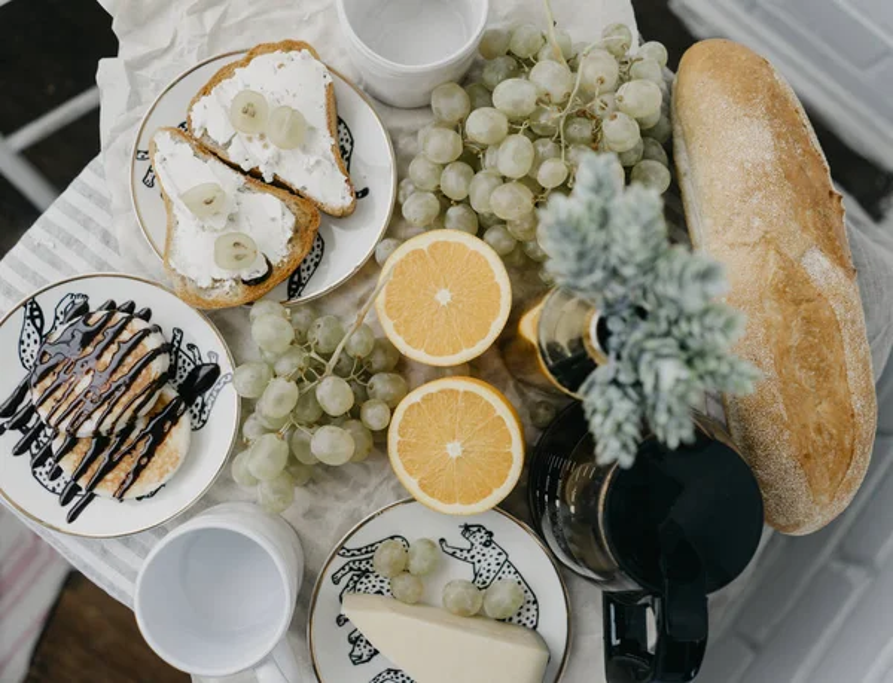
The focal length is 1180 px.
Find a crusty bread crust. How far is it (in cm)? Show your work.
Location: (780, 281)
Edges: (722, 40), (829, 518)
Span in pixels = √((829 − 722)² + (518 − 40)²) = 490 px
Physical span ≈ 28.1 cm
Depth = focal length × physical span ÷ span in pixels = 1180 × 28.1 ÷ 490 = 67.7 cm
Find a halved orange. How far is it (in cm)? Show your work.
Location: (457, 445)
Edges: (414, 390), (499, 502)
Span in pixels = √((499 − 414)² + (502 − 390)²) = 141 px
Physical span ≈ 7.9 cm
Depth = focal length × physical span ÷ span in pixels = 1180 × 7.9 ÷ 141 = 66.1 cm
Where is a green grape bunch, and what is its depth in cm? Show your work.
Location: (536, 133)
Edges: (375, 255), (664, 55)
Span in pixels = √((664 − 375)² + (255 − 55)²) = 351 px
Physical span ≈ 20.3 cm
Depth = focal length × physical span ÷ span in pixels = 1180 × 20.3 ÷ 351 = 68.2 cm
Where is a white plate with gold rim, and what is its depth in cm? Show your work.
Location: (334, 232)
Edges: (137, 134), (390, 215)
Span in pixels = √((390 − 137)² + (215 − 134)²) = 266 px
Physical span ≈ 16.1 cm
Depth = focal length × physical span ÷ span in pixels = 1180 × 16.1 ÷ 266 = 71.4 cm
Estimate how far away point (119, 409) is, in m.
0.690
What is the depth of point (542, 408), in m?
0.714
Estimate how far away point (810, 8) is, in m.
0.800
